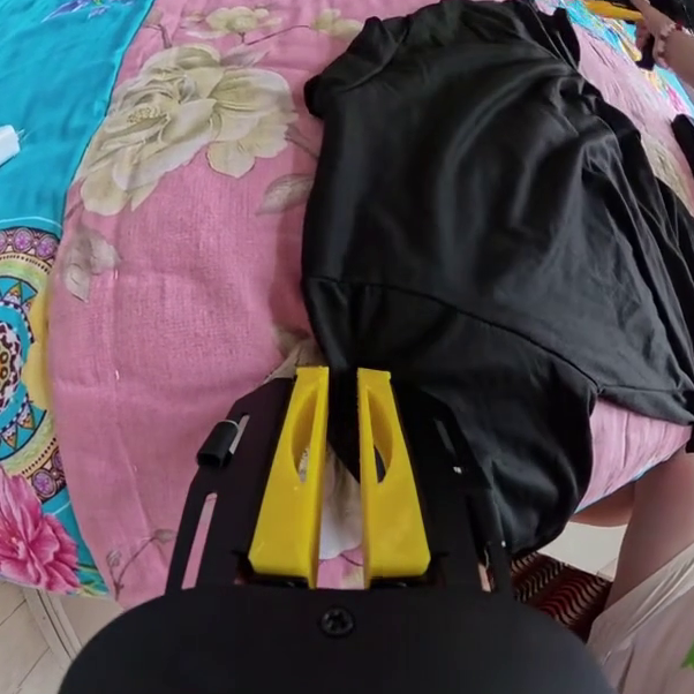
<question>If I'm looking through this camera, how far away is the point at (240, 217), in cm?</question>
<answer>17.3</answer>
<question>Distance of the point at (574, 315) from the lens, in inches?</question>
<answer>8.6</answer>
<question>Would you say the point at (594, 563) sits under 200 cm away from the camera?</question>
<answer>yes</answer>
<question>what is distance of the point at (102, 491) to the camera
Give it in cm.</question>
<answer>14.3</answer>
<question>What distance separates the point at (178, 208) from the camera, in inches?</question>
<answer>6.5</answer>
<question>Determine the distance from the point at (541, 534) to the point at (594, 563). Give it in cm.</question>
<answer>121.3</answer>
